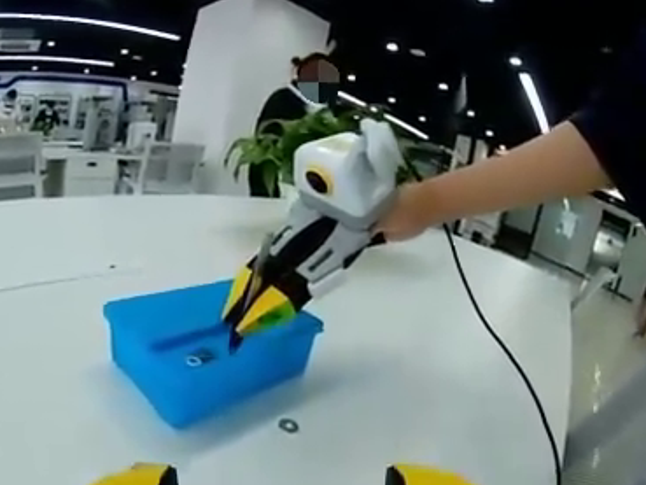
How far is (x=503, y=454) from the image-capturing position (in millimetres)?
273

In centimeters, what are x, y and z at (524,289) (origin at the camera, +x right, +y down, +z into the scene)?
(62.5, 12.0, 101.6)

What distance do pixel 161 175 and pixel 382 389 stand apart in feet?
8.592

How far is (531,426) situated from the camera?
0.324 metres

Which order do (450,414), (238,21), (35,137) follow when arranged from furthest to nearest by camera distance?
1. (238,21)
2. (35,137)
3. (450,414)

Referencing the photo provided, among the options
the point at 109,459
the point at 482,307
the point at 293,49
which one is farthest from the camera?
the point at 293,49

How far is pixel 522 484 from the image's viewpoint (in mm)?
234

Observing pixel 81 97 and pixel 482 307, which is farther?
pixel 81 97

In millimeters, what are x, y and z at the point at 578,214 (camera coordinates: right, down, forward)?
(3913, -596, 4675)

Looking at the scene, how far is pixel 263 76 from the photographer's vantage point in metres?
3.288

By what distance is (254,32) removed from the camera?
3.049 meters

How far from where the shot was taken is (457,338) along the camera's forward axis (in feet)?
1.692

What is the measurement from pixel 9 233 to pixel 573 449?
3.047 feet

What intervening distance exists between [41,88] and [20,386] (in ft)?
20.788

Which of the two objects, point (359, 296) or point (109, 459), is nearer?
point (109, 459)

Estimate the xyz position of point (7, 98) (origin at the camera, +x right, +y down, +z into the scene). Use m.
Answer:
(-4.600, -2.491, 3.796)

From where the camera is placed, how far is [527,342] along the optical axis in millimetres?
577

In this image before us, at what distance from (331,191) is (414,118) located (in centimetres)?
544.2

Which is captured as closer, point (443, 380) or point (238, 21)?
point (443, 380)

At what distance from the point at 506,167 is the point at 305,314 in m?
0.240

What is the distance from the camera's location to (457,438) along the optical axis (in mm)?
287

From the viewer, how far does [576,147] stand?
278mm

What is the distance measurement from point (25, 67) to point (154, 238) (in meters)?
6.143
